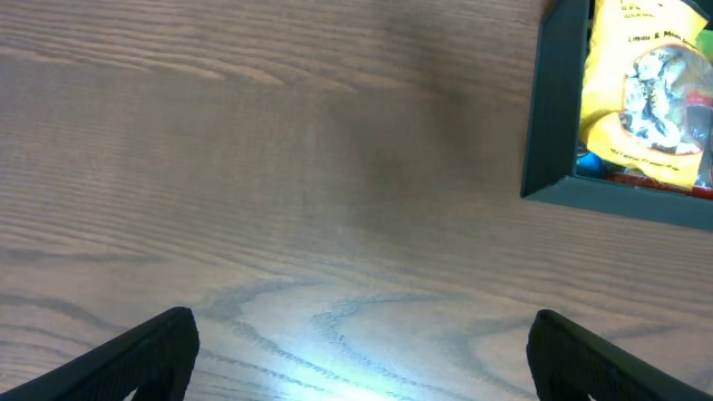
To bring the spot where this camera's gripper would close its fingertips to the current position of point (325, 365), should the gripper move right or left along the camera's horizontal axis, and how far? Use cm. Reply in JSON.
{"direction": "left", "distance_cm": 2.8}

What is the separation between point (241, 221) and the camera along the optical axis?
327 mm

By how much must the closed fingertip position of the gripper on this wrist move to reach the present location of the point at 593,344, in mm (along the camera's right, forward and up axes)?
(48, -23, 5)

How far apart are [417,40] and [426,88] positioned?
5.2 centimetres

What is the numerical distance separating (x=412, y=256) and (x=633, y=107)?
0.199 metres

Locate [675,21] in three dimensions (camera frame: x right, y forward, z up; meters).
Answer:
(0.237, 0.269, 0.135)

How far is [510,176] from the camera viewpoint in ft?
1.073

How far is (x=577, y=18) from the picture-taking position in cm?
27.5

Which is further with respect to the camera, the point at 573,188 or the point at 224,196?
the point at 224,196

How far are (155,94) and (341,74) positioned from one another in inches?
7.26

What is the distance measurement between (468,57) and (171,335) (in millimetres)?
349

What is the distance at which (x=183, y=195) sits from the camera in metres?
0.334

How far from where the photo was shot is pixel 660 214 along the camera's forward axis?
298 millimetres

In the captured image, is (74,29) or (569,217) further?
(74,29)

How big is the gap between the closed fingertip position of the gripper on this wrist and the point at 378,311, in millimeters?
223

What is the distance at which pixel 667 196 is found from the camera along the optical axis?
25.7 centimetres

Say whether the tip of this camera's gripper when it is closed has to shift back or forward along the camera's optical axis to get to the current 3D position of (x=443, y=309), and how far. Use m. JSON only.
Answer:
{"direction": "forward", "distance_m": 0.213}

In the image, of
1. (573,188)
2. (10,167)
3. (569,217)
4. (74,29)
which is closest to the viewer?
(573,188)

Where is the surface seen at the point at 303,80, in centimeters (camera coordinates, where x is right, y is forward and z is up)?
(-5.5, 35.1, 11.7)

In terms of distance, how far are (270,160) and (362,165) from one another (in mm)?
86

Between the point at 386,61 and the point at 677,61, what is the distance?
22.7 cm

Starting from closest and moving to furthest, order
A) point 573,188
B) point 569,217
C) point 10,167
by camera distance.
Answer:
1. point 573,188
2. point 569,217
3. point 10,167

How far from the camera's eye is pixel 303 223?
32.5 centimetres

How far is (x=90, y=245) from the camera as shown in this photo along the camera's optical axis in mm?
328

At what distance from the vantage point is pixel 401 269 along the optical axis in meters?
0.315

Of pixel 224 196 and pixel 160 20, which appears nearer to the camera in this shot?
pixel 224 196

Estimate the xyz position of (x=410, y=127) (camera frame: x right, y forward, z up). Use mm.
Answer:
(47, 339, 69)
